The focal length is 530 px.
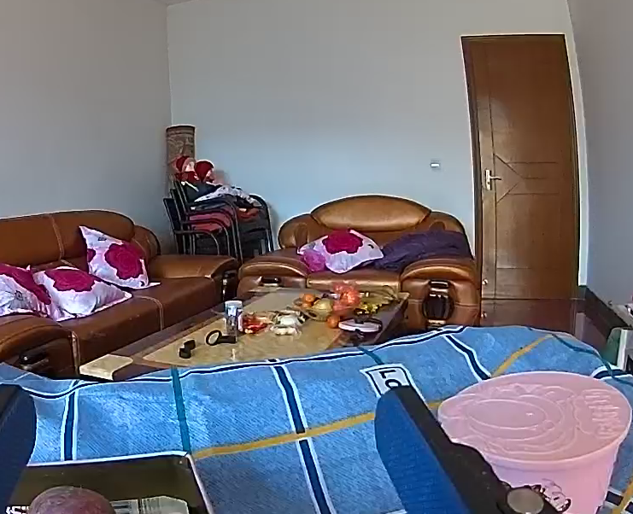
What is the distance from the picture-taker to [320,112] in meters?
4.352

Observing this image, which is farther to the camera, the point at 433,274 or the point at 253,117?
the point at 253,117

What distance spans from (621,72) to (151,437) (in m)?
3.682

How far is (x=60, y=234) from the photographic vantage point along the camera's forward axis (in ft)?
9.471

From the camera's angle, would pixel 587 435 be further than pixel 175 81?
No

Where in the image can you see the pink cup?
(538, 430)

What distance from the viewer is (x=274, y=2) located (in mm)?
4334

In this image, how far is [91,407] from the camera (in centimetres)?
34.2

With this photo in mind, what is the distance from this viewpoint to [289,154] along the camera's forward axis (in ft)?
14.551

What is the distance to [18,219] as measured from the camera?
2.663m

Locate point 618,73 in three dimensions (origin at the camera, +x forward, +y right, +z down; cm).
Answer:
(300.4, 213.4, -119.7)

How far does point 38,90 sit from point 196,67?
181.3cm

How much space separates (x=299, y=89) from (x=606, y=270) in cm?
293.0

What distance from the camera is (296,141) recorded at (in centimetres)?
441.2

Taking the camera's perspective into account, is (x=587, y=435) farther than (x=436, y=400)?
No

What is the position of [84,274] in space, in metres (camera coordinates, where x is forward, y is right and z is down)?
(2.586, -1.217, 0.097)

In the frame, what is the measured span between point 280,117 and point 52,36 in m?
2.029

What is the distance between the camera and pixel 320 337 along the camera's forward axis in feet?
5.904
